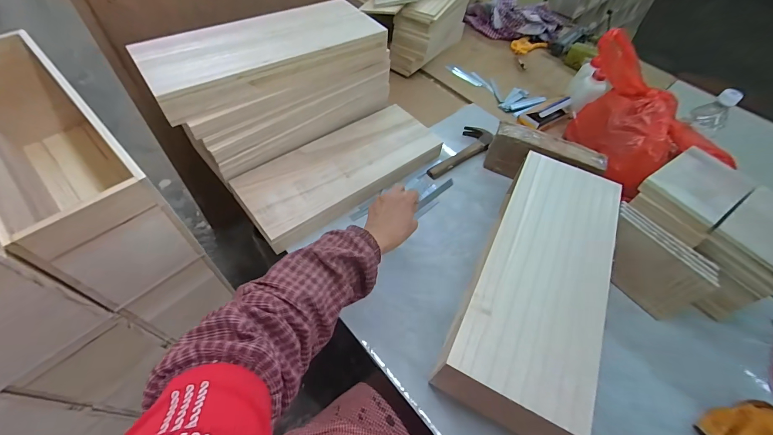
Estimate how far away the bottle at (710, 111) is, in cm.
63.2
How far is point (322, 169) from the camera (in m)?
0.627
